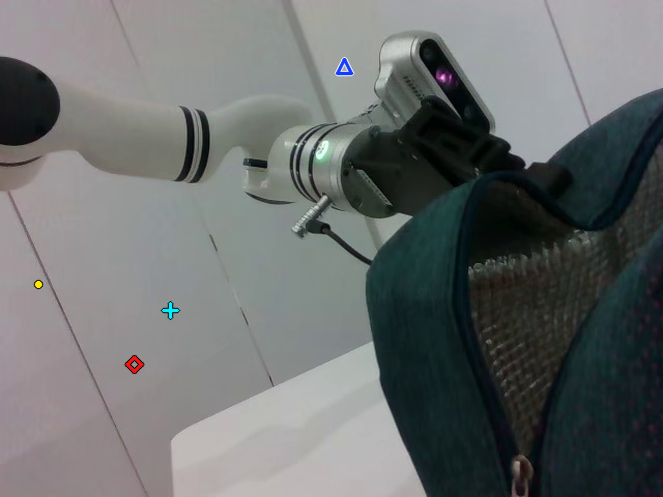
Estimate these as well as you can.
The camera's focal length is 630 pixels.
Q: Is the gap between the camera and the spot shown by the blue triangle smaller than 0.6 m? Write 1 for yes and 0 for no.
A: 0
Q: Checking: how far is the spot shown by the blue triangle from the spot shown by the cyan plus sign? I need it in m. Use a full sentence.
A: The distance separating the spot shown by the blue triangle and the spot shown by the cyan plus sign is roughly 0.58 m.
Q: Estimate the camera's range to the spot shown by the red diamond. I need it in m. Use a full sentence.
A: From the lens, the spot shown by the red diamond is about 1.25 m away.
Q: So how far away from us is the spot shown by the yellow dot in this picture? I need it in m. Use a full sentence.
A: The picture puts the spot shown by the yellow dot at a depth of 1.21 m.
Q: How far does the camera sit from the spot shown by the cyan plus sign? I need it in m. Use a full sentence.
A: The spot shown by the cyan plus sign sits 1.26 m from the camera.
